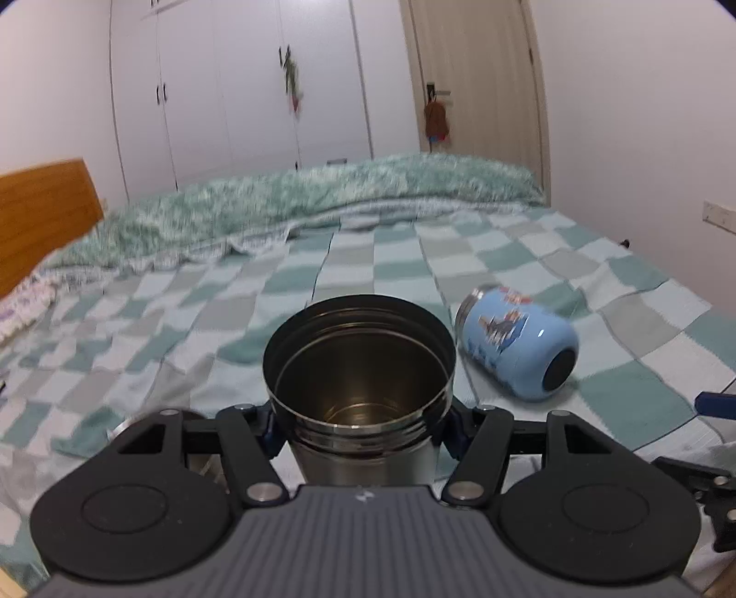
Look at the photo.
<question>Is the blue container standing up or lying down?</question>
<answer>The blue container is lying on its side.</answer>
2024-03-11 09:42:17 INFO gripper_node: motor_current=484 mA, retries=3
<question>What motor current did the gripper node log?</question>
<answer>484 mA</answer>
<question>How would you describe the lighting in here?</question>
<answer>Soft and fairly even</answer>
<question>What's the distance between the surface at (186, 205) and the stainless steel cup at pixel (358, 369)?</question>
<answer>I get 113 cm.</answer>
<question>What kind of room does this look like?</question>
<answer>Bedroom</answer>
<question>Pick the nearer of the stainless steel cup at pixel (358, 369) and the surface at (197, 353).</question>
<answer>The stainless steel cup at pixel (358, 369) sits closer.</answer>
